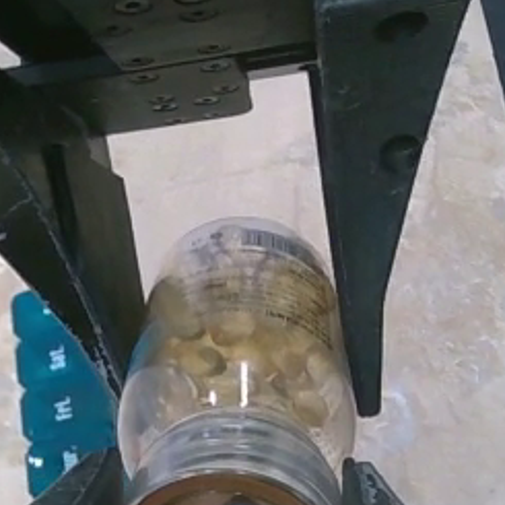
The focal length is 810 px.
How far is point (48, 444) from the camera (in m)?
0.36
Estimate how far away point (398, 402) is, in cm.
36.5
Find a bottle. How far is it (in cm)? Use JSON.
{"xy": [238, 402], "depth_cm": 14.9}
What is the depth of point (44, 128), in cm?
15.9
